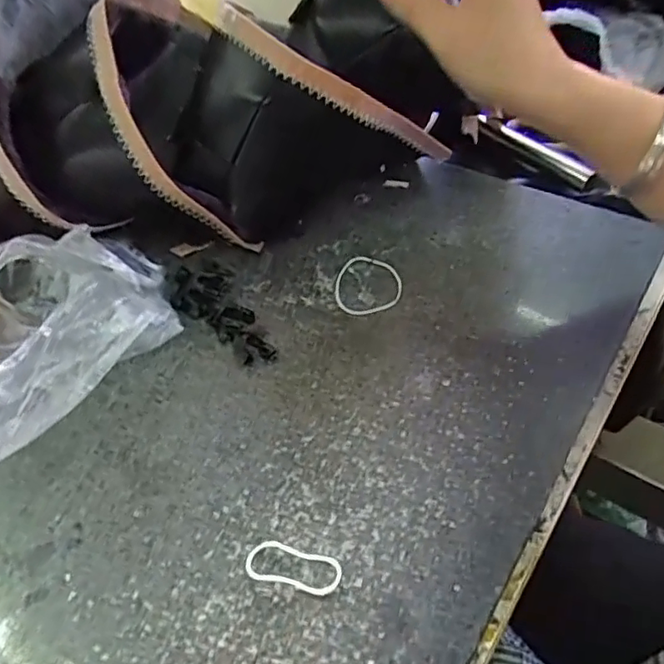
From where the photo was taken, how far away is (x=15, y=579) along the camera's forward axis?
329 mm

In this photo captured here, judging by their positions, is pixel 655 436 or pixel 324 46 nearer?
pixel 324 46

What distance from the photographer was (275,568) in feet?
1.048

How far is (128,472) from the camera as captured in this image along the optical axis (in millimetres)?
366

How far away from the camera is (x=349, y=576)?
313 millimetres

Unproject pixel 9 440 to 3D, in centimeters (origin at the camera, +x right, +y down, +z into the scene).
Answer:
(-19.2, 6.4, 35.9)

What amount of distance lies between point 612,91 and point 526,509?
0.237 m

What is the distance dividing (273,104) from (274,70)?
0.072ft

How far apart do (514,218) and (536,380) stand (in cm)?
16.1

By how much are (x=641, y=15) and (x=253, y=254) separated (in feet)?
1.666

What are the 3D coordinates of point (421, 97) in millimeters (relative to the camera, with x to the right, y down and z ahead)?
(74, -193, 495)

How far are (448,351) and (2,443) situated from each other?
281mm

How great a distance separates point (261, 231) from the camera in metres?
0.480

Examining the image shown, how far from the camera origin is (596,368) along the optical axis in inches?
15.27

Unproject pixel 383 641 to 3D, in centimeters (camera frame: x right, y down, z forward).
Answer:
(2.5, 15.1, 29.3)

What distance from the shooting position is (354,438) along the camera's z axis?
367 millimetres

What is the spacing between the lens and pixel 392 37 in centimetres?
41.8

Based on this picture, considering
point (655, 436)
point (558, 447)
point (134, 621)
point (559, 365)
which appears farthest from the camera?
point (655, 436)

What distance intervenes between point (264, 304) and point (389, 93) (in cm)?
20.8

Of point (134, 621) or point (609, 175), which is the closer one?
point (134, 621)

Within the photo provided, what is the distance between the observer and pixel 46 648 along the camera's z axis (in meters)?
0.305

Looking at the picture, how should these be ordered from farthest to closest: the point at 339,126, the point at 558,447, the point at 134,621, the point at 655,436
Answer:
the point at 655,436 → the point at 339,126 → the point at 558,447 → the point at 134,621

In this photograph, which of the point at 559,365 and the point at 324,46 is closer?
the point at 559,365
